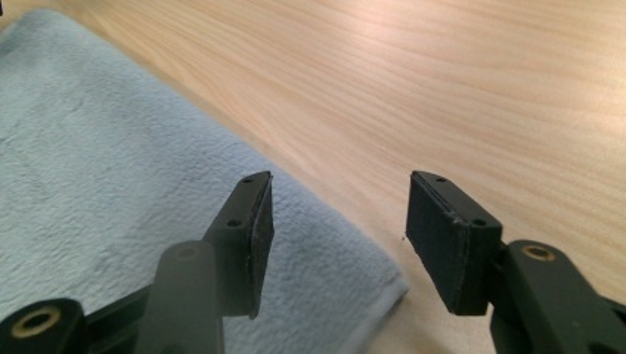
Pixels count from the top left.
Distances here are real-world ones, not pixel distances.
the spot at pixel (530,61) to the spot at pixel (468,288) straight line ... 0.153 m.
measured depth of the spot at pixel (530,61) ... 0.168 m.
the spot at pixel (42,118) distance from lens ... 0.221 m.
